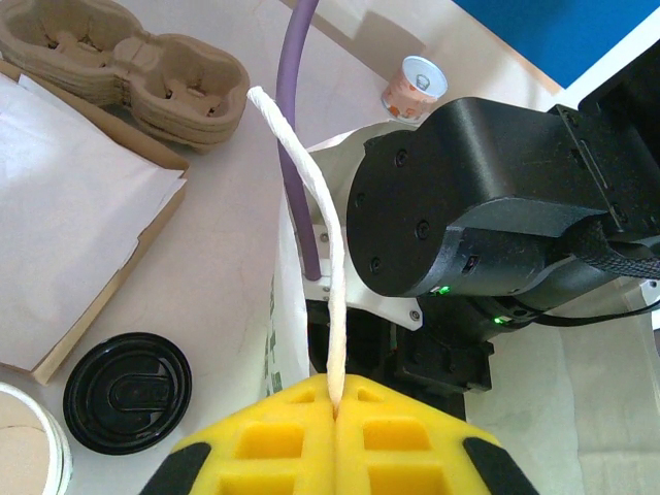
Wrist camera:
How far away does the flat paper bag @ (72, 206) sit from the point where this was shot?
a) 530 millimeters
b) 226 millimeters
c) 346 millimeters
c) 346 millimeters

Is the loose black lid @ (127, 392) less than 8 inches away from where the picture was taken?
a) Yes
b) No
b) No

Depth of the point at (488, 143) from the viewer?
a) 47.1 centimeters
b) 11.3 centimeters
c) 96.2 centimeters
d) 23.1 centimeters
b) 11.3 centimeters

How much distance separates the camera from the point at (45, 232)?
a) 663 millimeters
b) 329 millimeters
b) 329 millimeters

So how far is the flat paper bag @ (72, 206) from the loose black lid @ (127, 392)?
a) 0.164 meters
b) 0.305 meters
a) 0.164 meters

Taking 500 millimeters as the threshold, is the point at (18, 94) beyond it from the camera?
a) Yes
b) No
b) No

